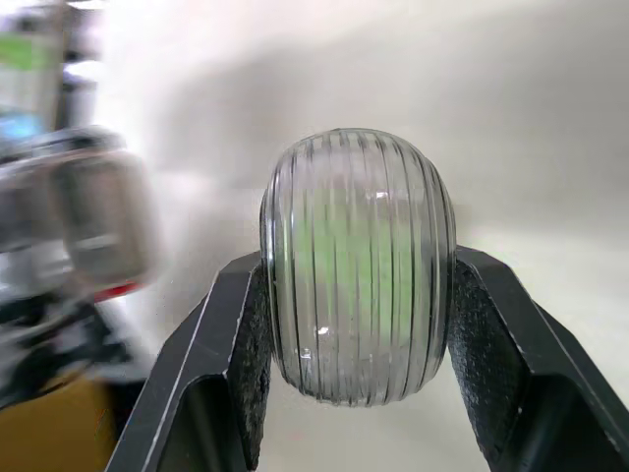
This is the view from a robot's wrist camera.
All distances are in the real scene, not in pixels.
Any idea how far the spot at pixel (448, 340) is from the spot at pixel (361, 271)?
Answer:
0.029 meters
Give the depth of the spot at pixel (448, 340) relative to the camera.
Answer:
0.088 meters
How far does the camera sit from the spot at pixel (259, 374)?
Answer:
0.076 meters
The spot at pixel (372, 153) — depth?
Answer:
0.085 meters
What is the depth value of the spot at pixel (361, 271)?
Answer:
0.078 meters
i need the depth for the spot at pixel (310, 230)
Answer:
0.078 meters
Estimate depth: the spot at pixel (513, 448).
Answer:
0.063 meters
